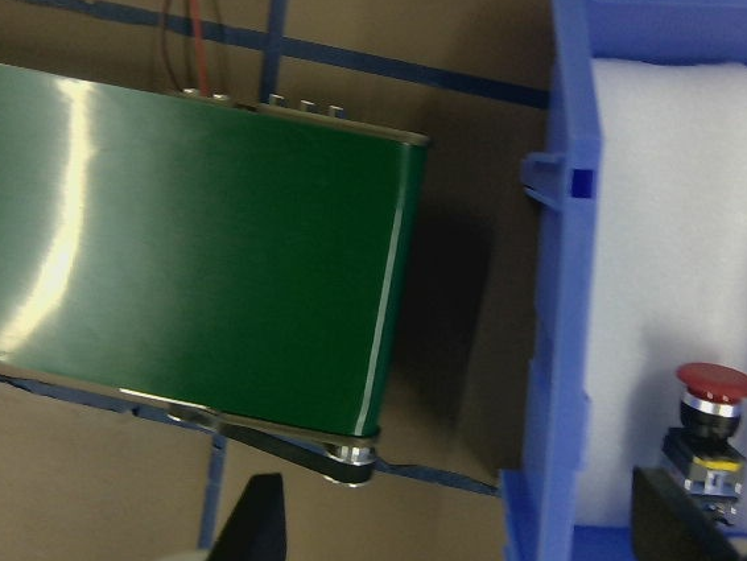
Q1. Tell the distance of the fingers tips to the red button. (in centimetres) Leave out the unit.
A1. 20.7

